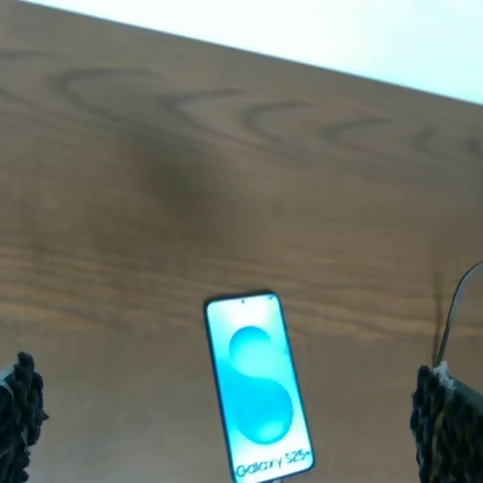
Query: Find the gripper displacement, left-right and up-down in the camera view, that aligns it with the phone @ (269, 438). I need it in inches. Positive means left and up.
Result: [-1.3, -9.6]
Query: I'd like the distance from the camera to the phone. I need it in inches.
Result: 14.8
